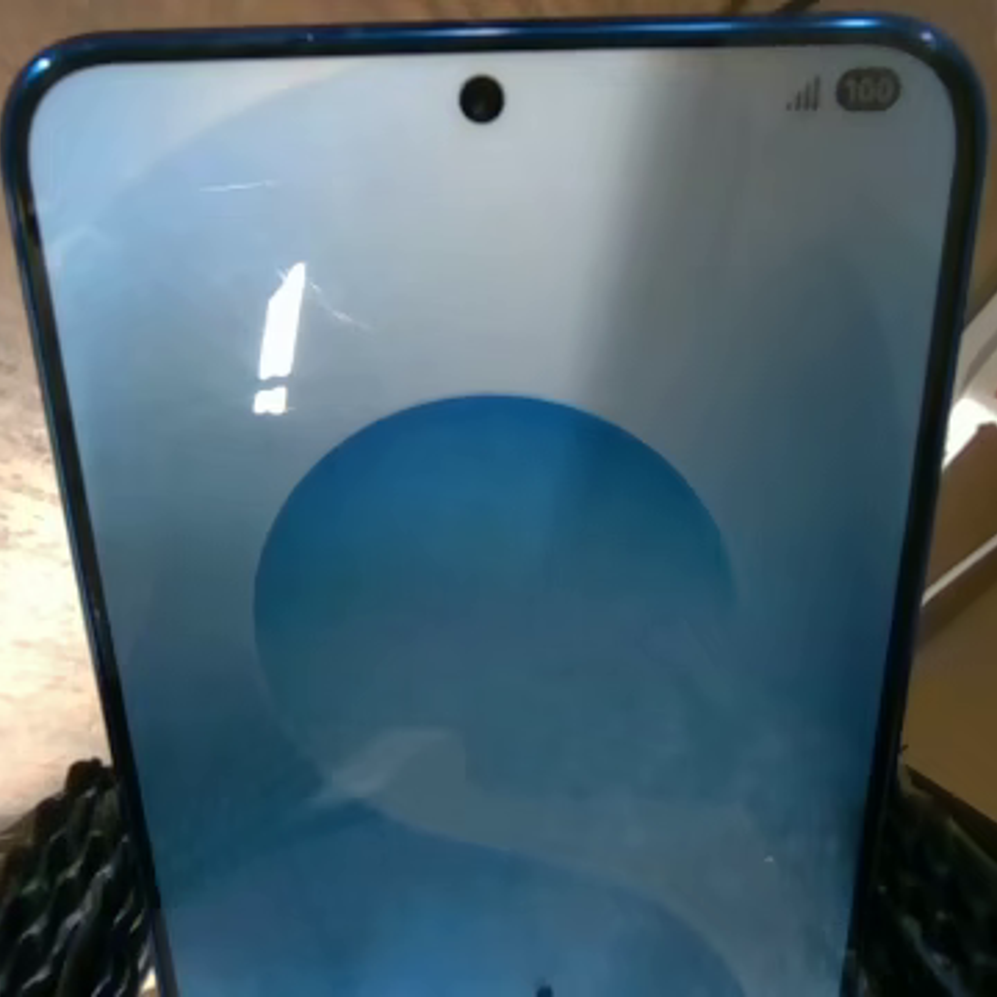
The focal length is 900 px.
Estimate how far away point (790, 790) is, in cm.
8.8
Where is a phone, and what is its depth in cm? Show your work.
Pixel: (494, 289)
Opposite edges: (71, 519), (932, 503)
Apparent size = sqrt((932 - 71)^2 + (519 - 503)^2) = 861 px
Physical size: about 7.6 cm
Distance from the camera = focal length * physical size / apparent size = 900 * 7.6 / 861 = 7.9 cm
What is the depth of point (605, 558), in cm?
8.2
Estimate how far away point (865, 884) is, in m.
0.09
